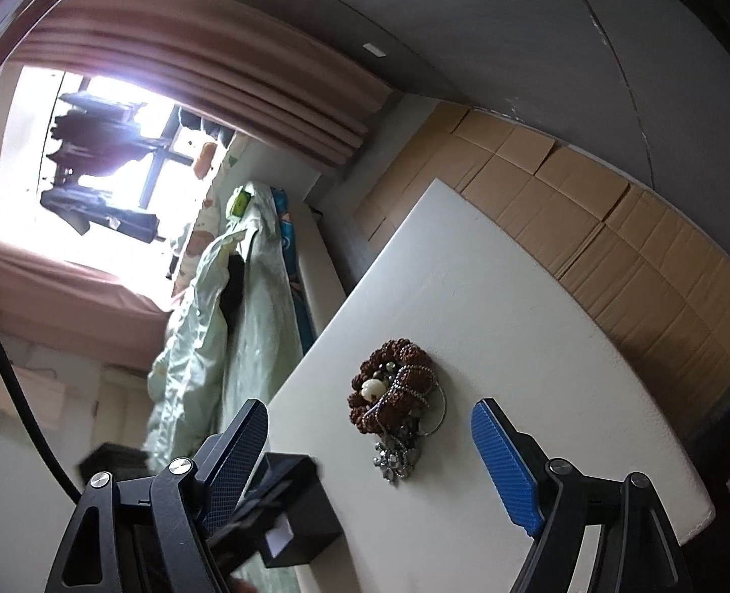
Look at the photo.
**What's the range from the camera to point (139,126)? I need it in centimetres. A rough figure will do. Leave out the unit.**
148

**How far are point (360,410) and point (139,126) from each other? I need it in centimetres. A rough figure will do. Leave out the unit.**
237

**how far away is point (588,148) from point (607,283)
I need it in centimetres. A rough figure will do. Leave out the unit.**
34

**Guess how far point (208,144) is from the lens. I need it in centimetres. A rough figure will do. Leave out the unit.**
185

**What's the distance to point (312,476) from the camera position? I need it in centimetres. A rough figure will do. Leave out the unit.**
30

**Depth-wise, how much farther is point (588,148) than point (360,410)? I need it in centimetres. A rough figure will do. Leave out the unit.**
27

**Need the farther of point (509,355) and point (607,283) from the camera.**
point (607,283)

